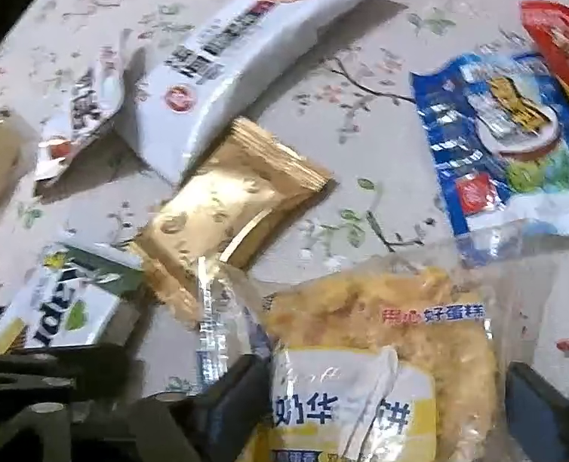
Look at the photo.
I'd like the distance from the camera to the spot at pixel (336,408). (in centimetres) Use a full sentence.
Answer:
The depth of the spot at pixel (336,408) is 12.2cm.
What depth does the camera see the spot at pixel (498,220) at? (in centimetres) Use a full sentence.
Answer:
Along the camera's viewing axis, the spot at pixel (498,220) is 17.9cm out.
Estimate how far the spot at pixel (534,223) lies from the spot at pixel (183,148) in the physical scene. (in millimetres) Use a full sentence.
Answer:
The spot at pixel (534,223) lies at a distance from the spot at pixel (183,148) of about 139mm.
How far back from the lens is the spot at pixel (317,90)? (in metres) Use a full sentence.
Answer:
From the lens, the spot at pixel (317,90) is about 0.241m away.
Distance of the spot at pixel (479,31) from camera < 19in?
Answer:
Yes
